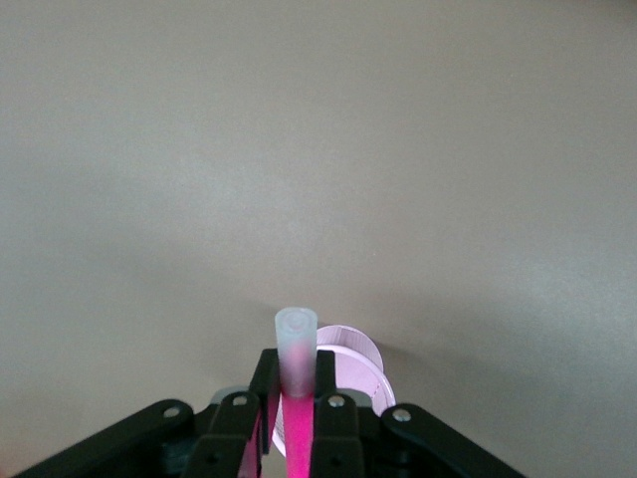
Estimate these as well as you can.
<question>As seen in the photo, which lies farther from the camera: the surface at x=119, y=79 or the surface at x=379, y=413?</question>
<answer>the surface at x=119, y=79</answer>
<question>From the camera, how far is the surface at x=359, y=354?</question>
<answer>260 mm</answer>
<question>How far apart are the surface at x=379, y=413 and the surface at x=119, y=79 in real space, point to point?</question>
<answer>398 mm</answer>
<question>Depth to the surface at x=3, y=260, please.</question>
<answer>396 mm</answer>
